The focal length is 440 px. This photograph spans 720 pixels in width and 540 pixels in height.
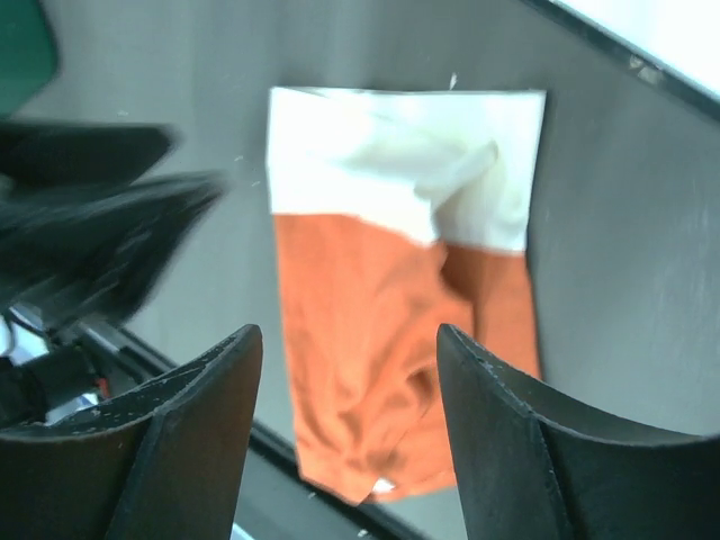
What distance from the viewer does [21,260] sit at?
6.59 inches

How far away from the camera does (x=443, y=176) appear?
21.1 cm

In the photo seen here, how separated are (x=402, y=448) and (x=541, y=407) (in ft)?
0.775

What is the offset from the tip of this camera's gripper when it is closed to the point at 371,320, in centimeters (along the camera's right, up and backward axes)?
(1.1, -0.9, -13.1)

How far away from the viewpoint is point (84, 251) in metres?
0.183

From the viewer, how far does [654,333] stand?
199 millimetres

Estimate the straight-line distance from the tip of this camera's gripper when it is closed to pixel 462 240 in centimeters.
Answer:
10.9

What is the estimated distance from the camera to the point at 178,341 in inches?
16.40

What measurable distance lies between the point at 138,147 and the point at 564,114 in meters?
0.217

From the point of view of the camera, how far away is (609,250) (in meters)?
0.198

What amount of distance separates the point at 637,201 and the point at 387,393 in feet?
0.576

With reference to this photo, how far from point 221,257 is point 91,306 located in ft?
0.502

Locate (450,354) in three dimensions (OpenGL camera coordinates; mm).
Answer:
(27, -24, -129)

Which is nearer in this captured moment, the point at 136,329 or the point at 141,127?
the point at 141,127

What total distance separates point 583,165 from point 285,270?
0.192 m

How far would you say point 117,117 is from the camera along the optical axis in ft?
1.171

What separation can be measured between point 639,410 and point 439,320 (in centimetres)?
10.6

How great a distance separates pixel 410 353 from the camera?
0.862ft

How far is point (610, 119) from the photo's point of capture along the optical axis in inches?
7.17

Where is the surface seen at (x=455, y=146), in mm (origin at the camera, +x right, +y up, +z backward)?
(46, 61, -213)

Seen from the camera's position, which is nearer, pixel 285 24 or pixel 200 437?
pixel 200 437

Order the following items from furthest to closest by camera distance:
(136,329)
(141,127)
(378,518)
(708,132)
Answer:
(136,329)
(378,518)
(141,127)
(708,132)

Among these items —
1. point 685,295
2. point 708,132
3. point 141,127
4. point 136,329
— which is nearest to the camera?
point 708,132

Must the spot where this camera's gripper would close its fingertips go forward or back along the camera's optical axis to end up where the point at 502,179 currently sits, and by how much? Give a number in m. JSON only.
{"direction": "forward", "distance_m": 0.062}

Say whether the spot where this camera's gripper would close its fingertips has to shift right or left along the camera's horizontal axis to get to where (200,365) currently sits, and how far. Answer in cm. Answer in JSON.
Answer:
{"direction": "left", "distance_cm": 3.4}

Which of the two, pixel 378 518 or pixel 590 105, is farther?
pixel 378 518

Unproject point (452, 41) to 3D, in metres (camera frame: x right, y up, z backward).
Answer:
(0.043, 0.109, -0.204)
